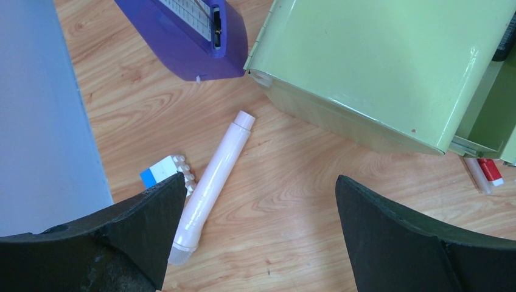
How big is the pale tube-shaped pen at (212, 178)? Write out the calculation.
Actual size: about 23.5 cm
Edges: (173, 264), (244, 112)
Size in the image = sqrt((244 - 173)^2 + (264 - 112)^2) = 168 px
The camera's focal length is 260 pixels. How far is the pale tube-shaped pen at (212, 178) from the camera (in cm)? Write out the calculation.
Depth = focal length * actual size / size in the image = 260 * 23.5 / 168 = 36.4 cm
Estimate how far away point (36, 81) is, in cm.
41.0
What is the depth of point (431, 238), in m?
0.07
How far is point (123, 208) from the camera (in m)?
0.09
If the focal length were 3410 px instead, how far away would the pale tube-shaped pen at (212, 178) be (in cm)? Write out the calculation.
Depth = focal length * actual size / size in the image = 3410 * 23.5 / 168 = 477.0 cm
